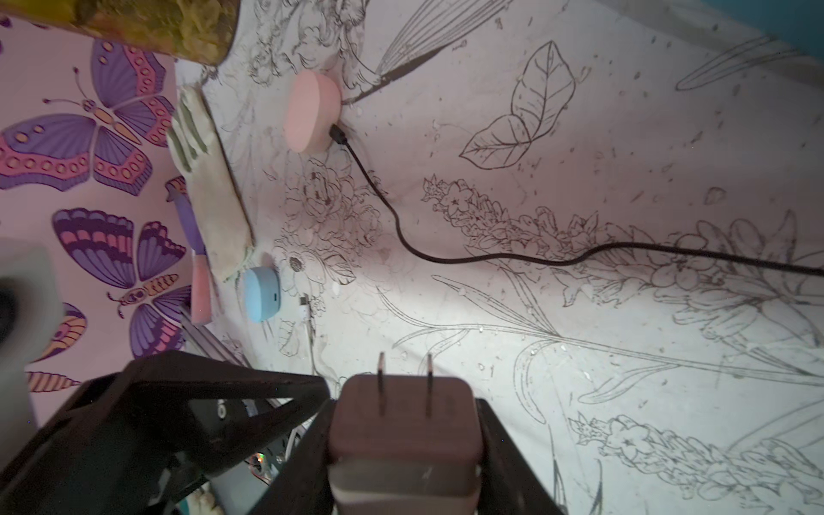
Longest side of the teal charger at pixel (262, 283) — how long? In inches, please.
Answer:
Somewhere around 2.2 in.
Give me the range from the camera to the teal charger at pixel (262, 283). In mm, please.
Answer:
The depth is 316 mm.
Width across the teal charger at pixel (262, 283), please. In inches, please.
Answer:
Something like 1.6 in.
